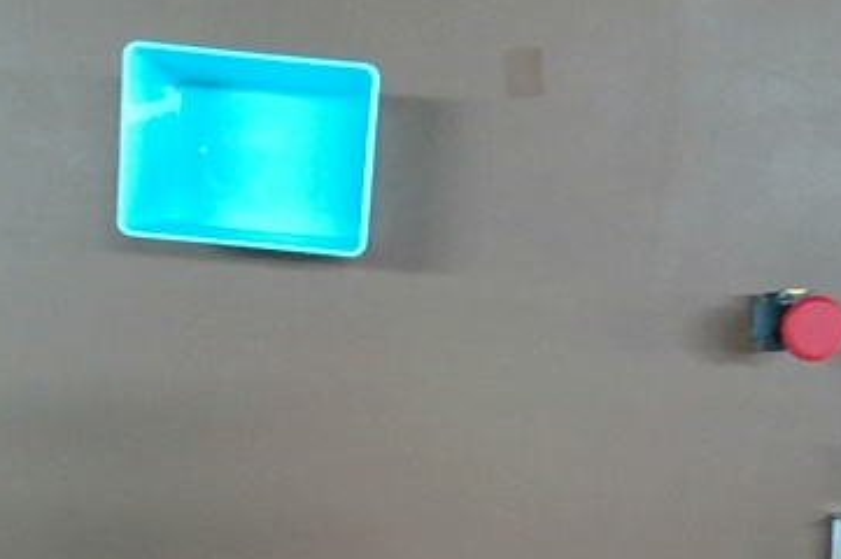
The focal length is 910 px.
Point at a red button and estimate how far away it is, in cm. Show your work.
Position in the image: (814, 331)
Endpoints: (815, 296), (815, 362)
Apparent span = 362 - 296 = 66 px
Real span ≈ 3.8 cm
Depth = focal length * real span / apparent span = 910 * 3.8 / 66 = 52.4 cm
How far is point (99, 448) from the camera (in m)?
0.611
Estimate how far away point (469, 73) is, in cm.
57.3
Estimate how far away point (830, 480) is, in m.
0.619
